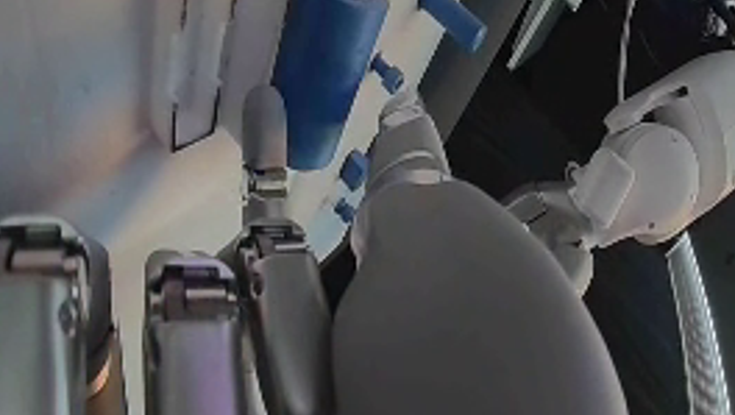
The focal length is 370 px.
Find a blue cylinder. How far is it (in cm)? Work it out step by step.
Position in the image: (329, 59)
Opposite edges: (280, 55), (361, 78)
Span in the image = √((361 − 280)² + (78 − 55)²) = 84 px
Real span ≈ 2.7 cm
Depth = focal length × real span ÷ span in the image = 370 × 2.7 ÷ 84 = 11.9 cm
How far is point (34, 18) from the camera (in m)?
0.067
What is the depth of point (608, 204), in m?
0.262
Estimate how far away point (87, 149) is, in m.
0.102
